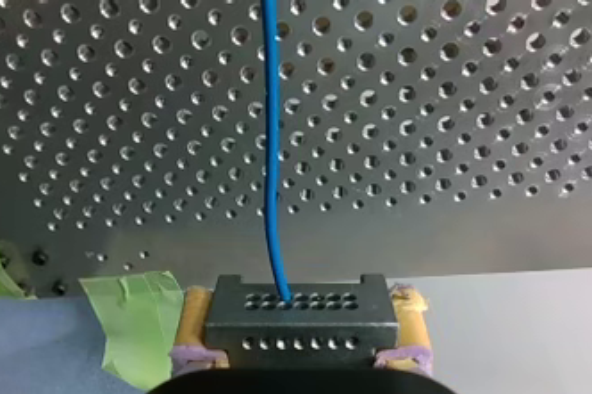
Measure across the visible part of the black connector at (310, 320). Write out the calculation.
Physical size ≈ 3.7 cm
Endpoints: (205, 320), (396, 320)
Apparent size = 396 − 205 = 191 px
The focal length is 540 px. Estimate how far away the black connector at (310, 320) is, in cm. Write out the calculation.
Distance = focal length × physical size ÷ apparent size = 540 × 3.7 ÷ 191 = 10.5 cm
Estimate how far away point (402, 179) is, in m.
0.313
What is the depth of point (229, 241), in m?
0.353
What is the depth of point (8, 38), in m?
0.268
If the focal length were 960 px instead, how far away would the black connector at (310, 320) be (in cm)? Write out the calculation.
Distance = focal length × physical size ÷ apparent size = 960 × 3.7 ÷ 191 = 18.6 cm
